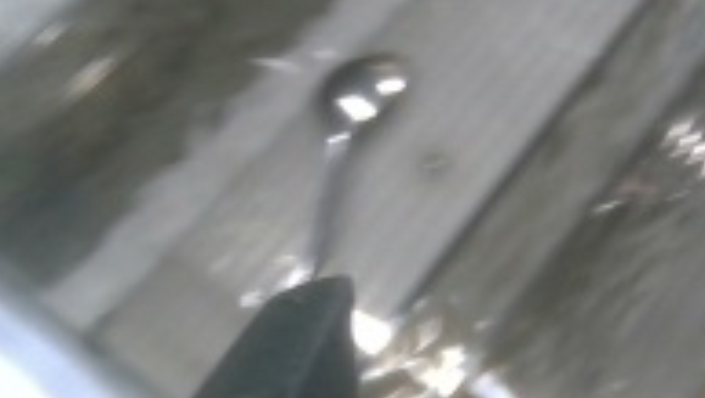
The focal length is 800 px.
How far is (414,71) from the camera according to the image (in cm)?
34.6

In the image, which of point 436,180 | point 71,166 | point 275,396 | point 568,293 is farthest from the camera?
point 71,166

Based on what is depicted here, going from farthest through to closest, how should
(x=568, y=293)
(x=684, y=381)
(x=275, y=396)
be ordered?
1. (x=684, y=381)
2. (x=568, y=293)
3. (x=275, y=396)

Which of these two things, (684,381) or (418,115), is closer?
(684,381)

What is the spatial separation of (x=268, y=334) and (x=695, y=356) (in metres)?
0.181

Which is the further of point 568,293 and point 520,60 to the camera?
point 520,60

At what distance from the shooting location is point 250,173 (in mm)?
338

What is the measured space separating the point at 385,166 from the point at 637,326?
4.84 inches

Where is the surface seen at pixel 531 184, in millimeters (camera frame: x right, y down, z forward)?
(47, -4, 203)

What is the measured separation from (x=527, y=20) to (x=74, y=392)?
0.234 metres

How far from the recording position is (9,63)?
453 millimetres

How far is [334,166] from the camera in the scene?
1.068 feet

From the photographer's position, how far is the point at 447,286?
0.626 feet

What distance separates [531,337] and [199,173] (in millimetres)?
195

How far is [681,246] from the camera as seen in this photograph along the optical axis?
0.789 ft

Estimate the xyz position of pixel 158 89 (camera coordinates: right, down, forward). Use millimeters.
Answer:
(-76, -43, 342)

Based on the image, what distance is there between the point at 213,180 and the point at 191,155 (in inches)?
0.69

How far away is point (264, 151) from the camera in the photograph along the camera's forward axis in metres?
0.343

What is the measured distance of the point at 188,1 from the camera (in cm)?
33.6

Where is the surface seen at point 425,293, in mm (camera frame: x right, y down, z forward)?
(18, 22, 186)

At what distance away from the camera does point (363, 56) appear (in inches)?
14.09

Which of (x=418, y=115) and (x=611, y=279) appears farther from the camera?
(x=418, y=115)

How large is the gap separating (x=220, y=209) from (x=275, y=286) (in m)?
0.049
